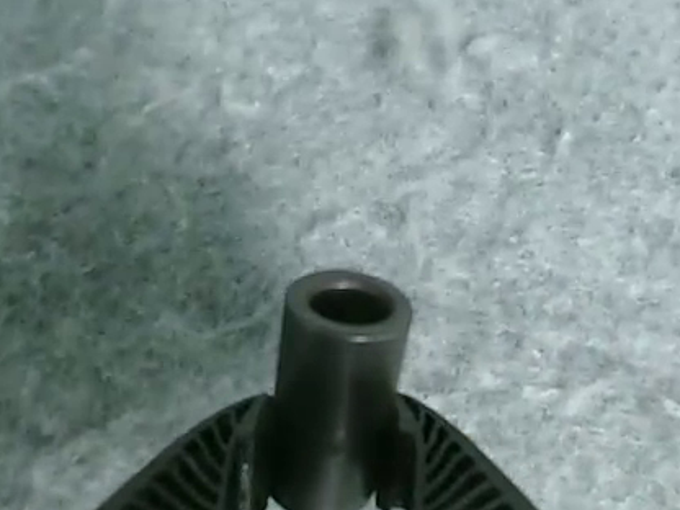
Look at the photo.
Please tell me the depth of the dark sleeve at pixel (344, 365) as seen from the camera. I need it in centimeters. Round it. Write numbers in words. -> Eleven centimetres
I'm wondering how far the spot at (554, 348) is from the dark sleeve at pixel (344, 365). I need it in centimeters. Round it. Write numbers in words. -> Eight centimetres
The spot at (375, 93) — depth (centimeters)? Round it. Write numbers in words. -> Eighteen centimetres
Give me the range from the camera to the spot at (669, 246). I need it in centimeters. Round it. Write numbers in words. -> Eighteen centimetres
